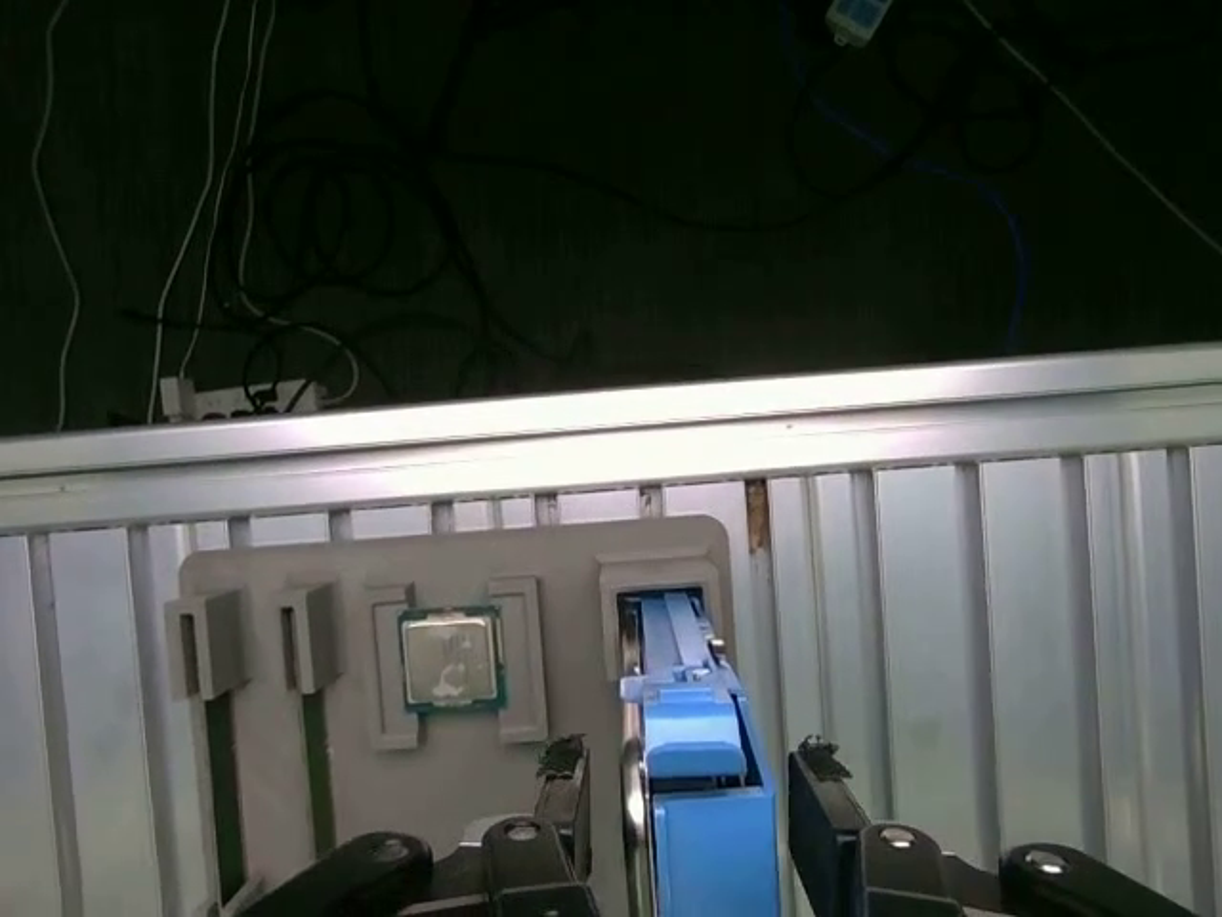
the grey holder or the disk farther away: grey holder
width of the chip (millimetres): 36
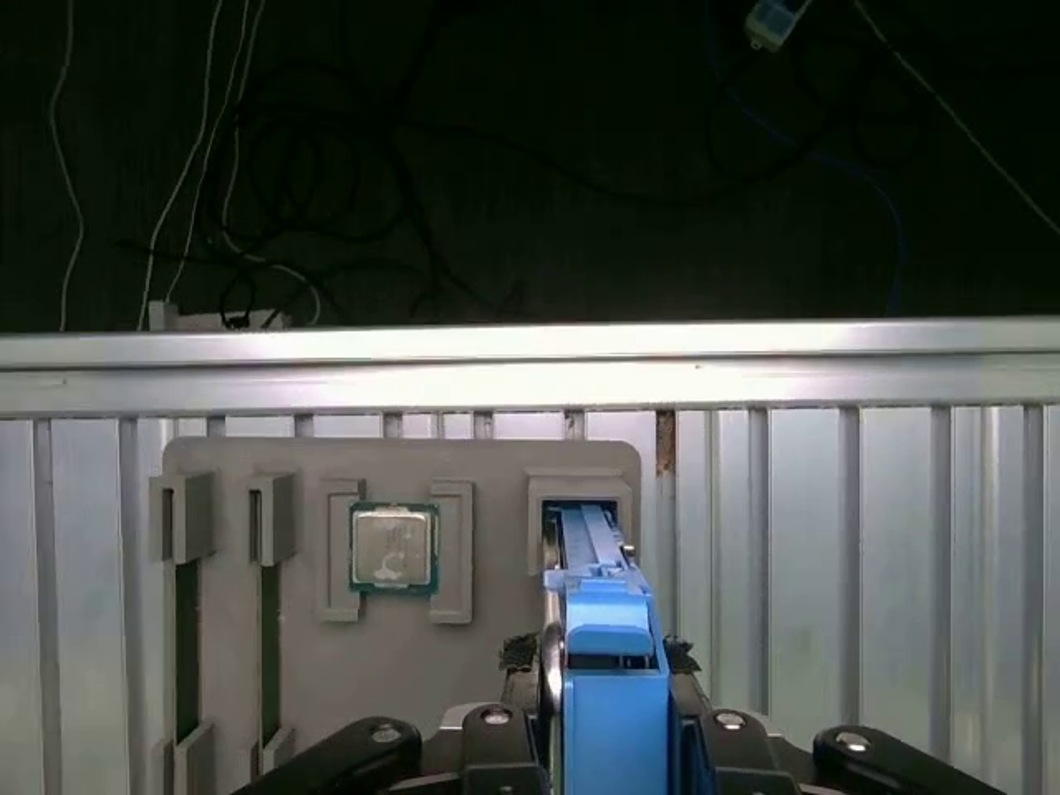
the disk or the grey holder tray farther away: grey holder tray
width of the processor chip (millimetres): 37
